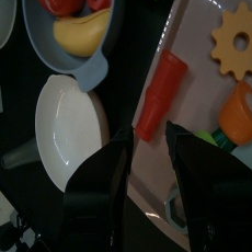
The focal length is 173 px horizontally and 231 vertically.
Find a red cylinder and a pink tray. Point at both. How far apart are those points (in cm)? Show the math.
Red cylinder: at (164, 95), depth ≈ 19.1 cm
Pink tray: at (202, 4), depth ≈ 19.5 cm
Gap across the image ≈ 9.0 cm
Depth gap = 19.5 − 19.1 = 0.4 cm
Distance = √(gap across the image² + depth gap²) = √(9.0² + 0.4²) = 9.0 cm
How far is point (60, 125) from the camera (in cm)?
26.3
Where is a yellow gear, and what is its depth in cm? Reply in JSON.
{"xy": [241, 39], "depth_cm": 18.5}
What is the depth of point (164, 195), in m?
0.231
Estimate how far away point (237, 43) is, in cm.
18.7
